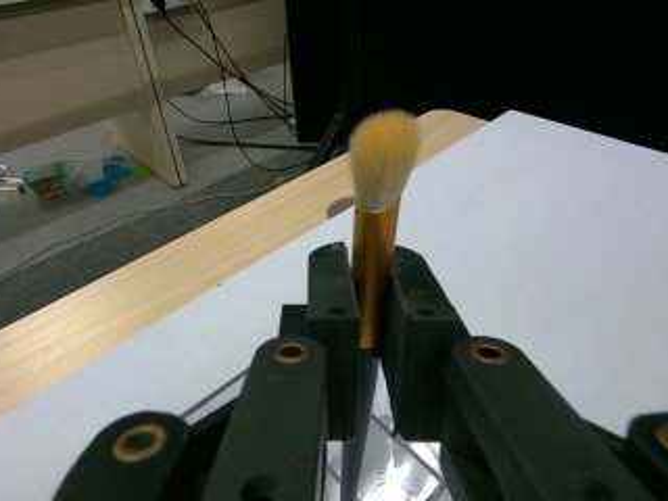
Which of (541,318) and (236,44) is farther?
(236,44)

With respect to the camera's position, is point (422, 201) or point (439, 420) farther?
point (422, 201)

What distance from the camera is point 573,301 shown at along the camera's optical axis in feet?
0.969

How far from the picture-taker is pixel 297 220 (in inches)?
16.24

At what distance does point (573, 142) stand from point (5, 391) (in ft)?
1.687

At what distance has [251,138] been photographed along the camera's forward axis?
195.0cm

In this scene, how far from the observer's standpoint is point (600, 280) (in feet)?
1.015

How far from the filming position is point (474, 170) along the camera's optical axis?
0.424 m

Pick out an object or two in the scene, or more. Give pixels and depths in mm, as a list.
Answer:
- upright makeup brush [376, 224]: 92 mm

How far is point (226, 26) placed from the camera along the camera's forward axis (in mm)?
1468

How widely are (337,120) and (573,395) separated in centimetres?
128.7

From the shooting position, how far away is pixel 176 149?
63.14 inches

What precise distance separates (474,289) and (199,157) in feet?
5.680

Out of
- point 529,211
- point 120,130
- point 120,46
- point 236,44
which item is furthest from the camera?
point 120,130

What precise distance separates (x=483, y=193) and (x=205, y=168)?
5.140 ft

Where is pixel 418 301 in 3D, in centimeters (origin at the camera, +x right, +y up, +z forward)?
(1.6, -1.0, 8.5)

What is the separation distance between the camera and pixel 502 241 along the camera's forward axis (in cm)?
34.7

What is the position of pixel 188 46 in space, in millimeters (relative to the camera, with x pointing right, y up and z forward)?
(-464, 650, 1432)
